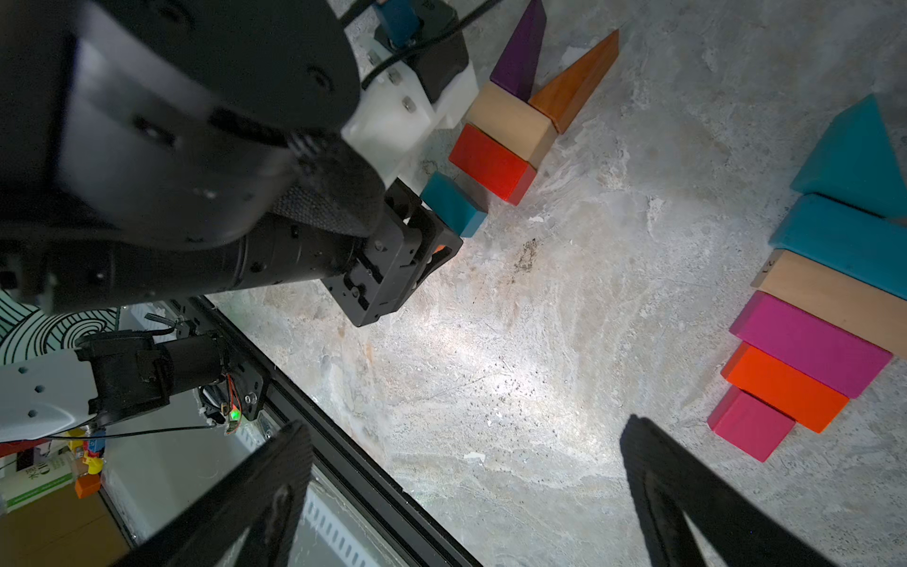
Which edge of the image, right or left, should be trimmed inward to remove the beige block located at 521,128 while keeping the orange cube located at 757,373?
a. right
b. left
b. left
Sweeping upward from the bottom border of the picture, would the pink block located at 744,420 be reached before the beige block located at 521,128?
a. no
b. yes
b. yes
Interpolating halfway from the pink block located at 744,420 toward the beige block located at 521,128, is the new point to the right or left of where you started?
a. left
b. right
a. left
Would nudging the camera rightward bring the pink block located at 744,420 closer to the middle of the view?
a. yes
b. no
a. yes
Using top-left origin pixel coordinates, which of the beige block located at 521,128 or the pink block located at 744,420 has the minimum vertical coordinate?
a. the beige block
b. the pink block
a. the beige block
